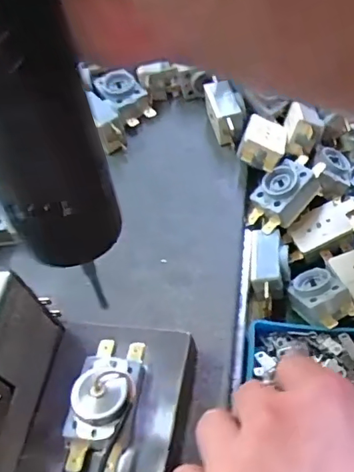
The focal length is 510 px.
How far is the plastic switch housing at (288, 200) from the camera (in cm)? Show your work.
Edge pixels: (302, 164), (250, 224)
Physical size ≈ 5.2 cm
Size in pixels = √((302 − 250)² + (224 − 164)²) = 79 px
Distance = focal length × physical size / size in pixels = 510 × 5.2 / 79 = 33.6 cm
